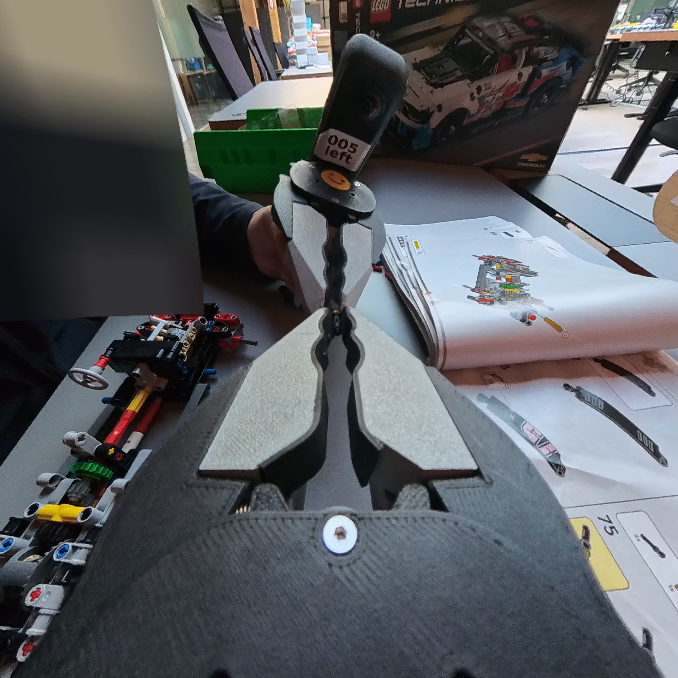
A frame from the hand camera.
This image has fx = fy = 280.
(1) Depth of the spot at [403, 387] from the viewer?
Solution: Roughly 0.087 m from the viewpoint.
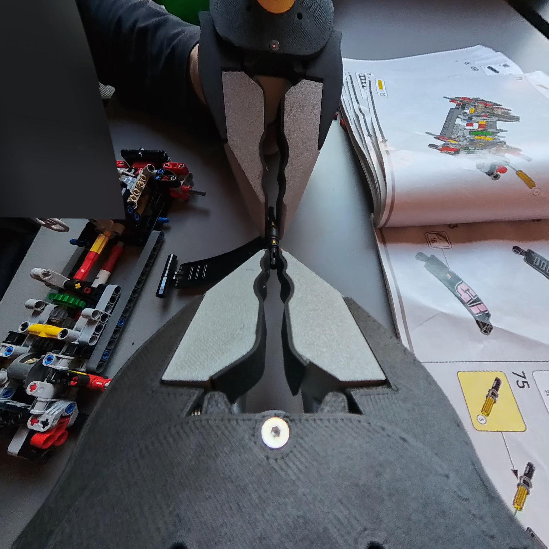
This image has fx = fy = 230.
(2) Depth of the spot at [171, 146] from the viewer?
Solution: Roughly 0.273 m from the viewpoint.
